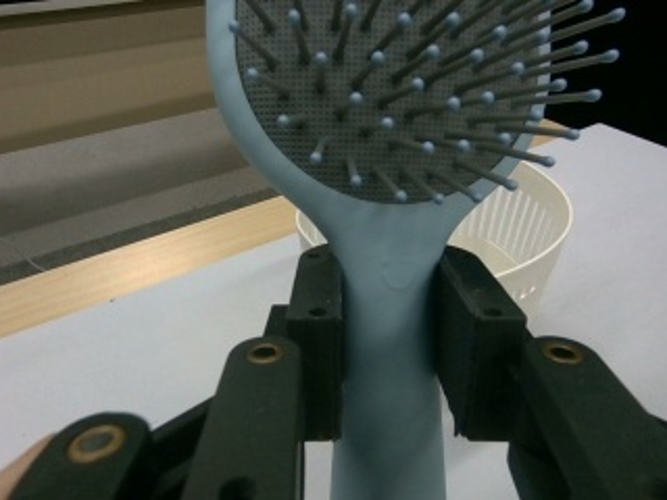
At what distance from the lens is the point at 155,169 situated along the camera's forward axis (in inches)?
75.35

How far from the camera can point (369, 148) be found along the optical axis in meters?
0.081

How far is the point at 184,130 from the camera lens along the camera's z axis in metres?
2.212

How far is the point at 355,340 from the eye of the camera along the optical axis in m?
0.091

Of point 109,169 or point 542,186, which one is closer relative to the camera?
point 542,186

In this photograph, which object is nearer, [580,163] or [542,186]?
[542,186]

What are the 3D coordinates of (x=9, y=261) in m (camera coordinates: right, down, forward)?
(-1.032, 0.037, 1.466)

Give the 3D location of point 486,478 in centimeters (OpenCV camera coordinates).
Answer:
(8.2, 12.3, 23.9)

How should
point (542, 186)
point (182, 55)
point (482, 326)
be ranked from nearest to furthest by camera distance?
point (482, 326), point (542, 186), point (182, 55)

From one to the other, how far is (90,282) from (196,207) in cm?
132.0

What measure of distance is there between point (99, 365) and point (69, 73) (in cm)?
132.2

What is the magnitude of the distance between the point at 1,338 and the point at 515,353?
412 mm

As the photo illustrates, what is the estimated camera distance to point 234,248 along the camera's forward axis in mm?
437

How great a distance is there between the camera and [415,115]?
0.262ft

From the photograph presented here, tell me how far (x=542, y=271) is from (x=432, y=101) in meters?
0.181

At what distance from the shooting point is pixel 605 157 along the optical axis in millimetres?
506

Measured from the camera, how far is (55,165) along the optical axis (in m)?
1.964

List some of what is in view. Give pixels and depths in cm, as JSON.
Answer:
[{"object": "hairbrush handle", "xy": [386, 344], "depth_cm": 9.0}]
